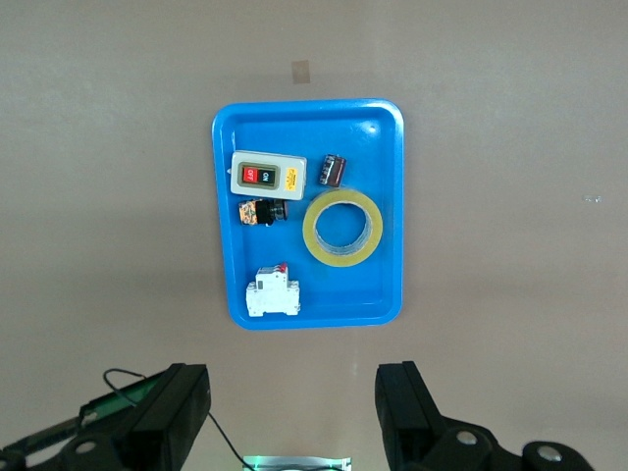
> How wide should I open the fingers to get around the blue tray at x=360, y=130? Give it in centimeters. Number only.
26.2
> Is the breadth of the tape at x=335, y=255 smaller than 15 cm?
yes
